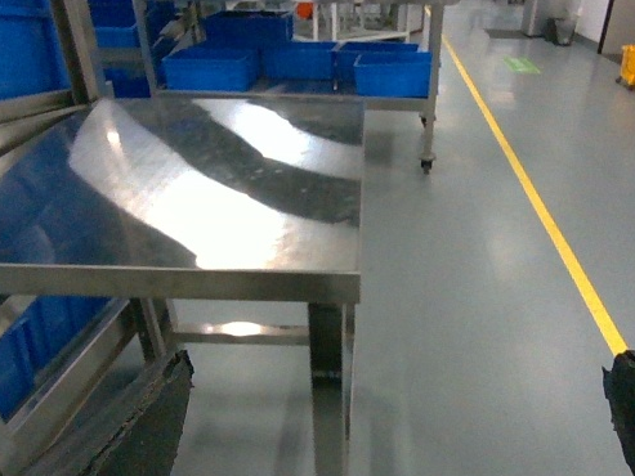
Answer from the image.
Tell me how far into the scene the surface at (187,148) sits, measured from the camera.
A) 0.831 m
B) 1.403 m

A) 0.831 m

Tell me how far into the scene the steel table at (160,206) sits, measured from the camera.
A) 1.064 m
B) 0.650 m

B) 0.650 m

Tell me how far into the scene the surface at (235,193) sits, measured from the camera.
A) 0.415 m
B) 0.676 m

B) 0.676 m

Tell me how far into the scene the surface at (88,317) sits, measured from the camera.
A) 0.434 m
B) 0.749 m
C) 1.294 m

C) 1.294 m

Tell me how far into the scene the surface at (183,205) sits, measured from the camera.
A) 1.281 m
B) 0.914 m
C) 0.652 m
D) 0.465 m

C) 0.652 m

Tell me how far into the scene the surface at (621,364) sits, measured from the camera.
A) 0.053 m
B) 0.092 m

B) 0.092 m

